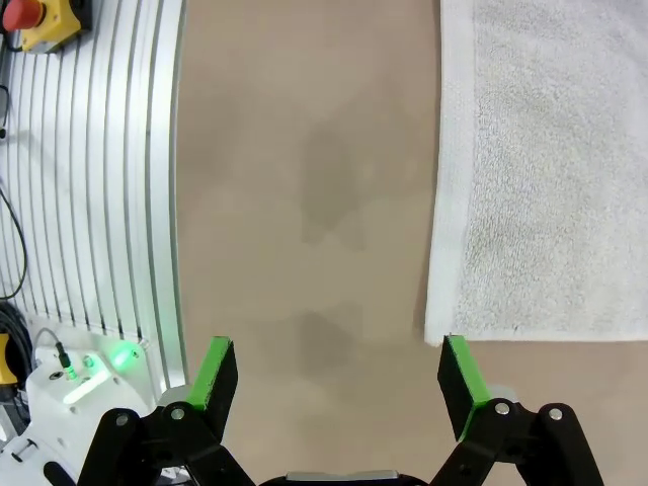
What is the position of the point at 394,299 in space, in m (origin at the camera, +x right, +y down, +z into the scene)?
(0.036, 0.027, 0.193)

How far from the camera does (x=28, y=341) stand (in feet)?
1.378

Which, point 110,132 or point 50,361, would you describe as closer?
point 110,132

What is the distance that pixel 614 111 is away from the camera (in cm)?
14.9

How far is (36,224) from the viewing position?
1.239ft

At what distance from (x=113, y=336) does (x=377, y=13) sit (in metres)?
0.434

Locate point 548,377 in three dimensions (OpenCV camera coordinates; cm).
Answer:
(13.8, 8.0, 19.1)

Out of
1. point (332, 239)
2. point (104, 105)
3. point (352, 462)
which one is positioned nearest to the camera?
point (332, 239)

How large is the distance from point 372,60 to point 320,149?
5.3cm

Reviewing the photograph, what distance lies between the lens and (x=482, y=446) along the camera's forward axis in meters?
0.078

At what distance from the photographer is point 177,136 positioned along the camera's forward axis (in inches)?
7.38

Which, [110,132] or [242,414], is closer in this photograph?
[242,414]

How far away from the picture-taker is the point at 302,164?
183mm

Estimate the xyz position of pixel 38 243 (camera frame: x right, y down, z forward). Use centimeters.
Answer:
(-38.2, -0.7, 38.4)

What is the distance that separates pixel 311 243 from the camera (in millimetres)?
192

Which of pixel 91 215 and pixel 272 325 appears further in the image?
pixel 91 215

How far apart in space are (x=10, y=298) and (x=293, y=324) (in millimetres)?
523

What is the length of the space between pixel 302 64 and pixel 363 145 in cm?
5.3

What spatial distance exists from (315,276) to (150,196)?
0.775 ft

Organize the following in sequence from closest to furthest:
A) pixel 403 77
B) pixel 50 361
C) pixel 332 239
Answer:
pixel 403 77 < pixel 332 239 < pixel 50 361

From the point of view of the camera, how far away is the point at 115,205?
0.351m

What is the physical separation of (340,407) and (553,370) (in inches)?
5.36

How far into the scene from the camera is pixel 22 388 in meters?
0.422
